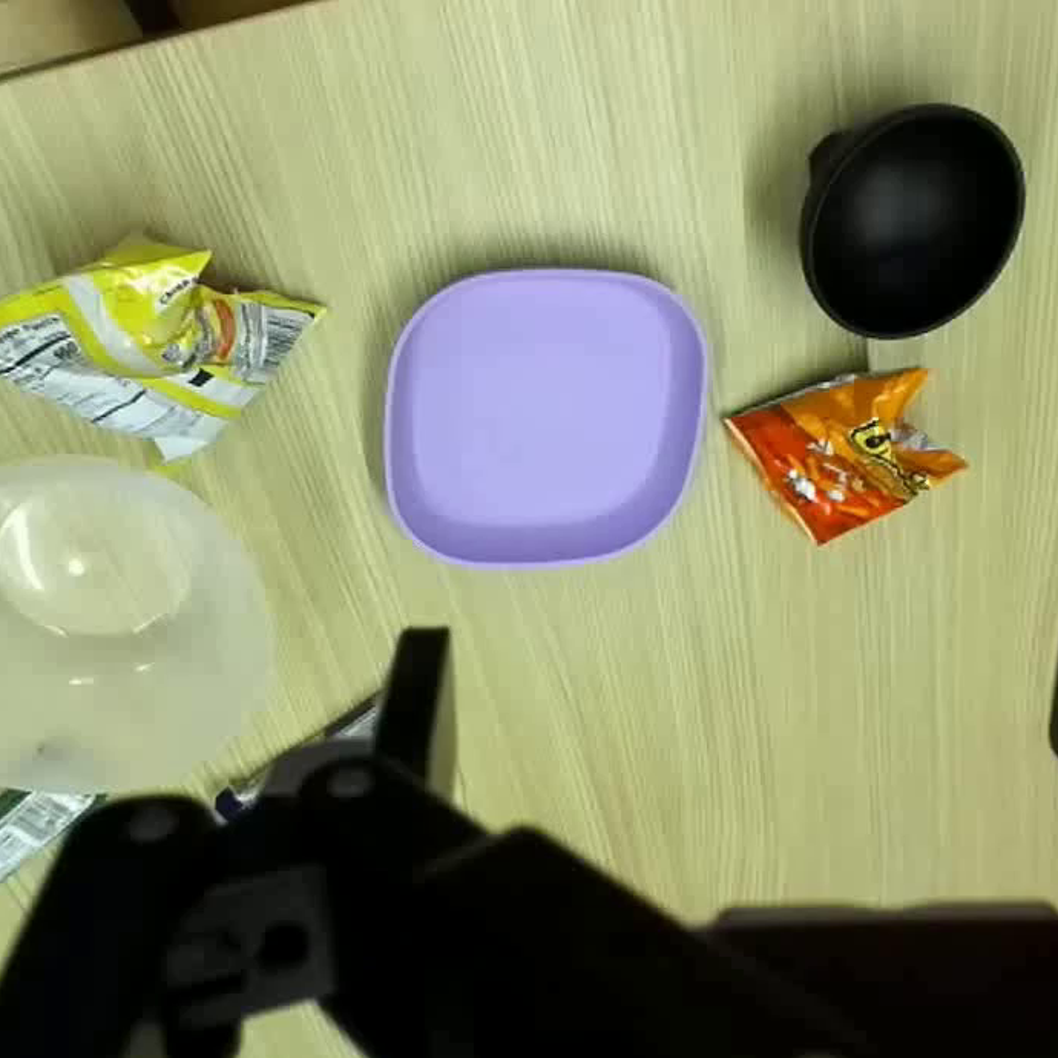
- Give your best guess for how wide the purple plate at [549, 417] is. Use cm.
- about 18.7 centimeters
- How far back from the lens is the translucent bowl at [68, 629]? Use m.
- about 0.669 meters
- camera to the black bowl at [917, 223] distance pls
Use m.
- about 0.629 meters
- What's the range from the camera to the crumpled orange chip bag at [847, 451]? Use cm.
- about 67.0 centimeters
